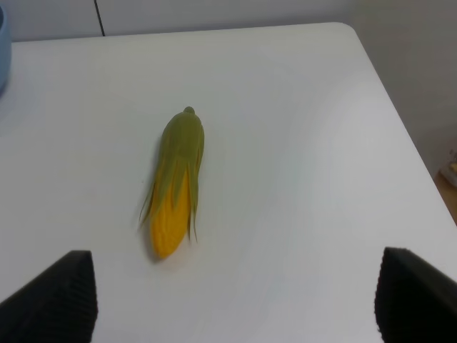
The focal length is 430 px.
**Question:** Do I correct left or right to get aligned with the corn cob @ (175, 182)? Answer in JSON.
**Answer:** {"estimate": "left"}

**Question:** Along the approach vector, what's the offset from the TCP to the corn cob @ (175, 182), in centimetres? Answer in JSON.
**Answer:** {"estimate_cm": 29.6}

